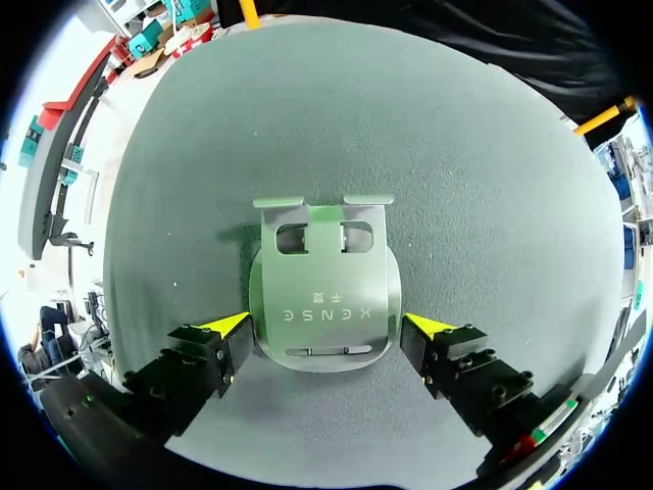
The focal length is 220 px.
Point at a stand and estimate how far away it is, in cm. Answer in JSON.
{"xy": [321, 291], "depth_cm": 9.5}
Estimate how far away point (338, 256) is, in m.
0.10
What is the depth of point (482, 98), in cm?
12.8
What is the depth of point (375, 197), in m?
0.09
